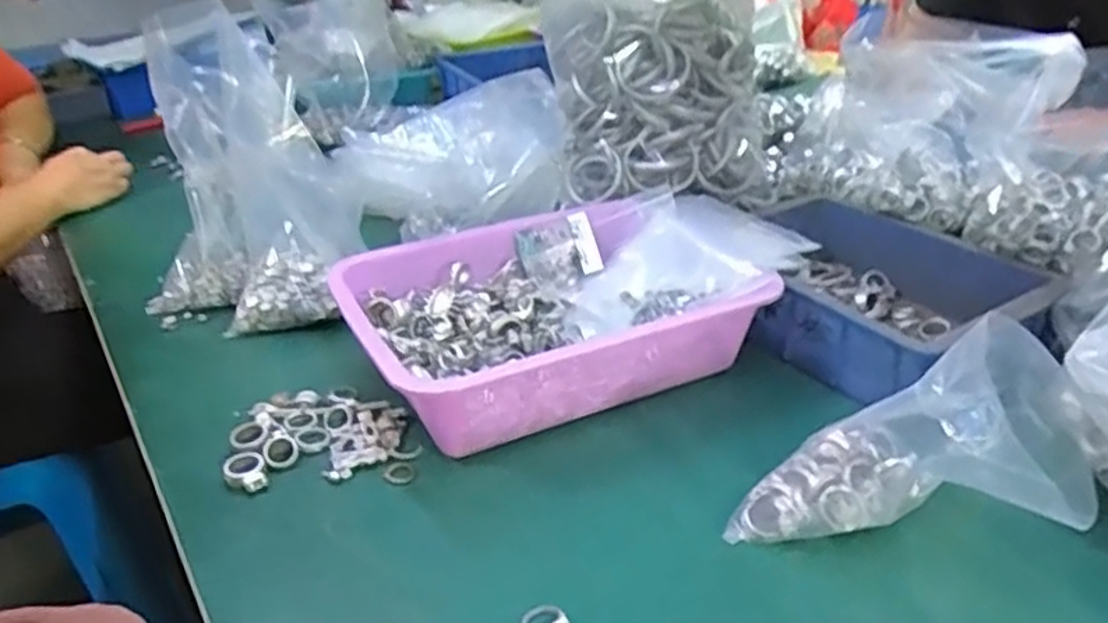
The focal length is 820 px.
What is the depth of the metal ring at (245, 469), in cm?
53.6
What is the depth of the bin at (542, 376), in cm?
64.1
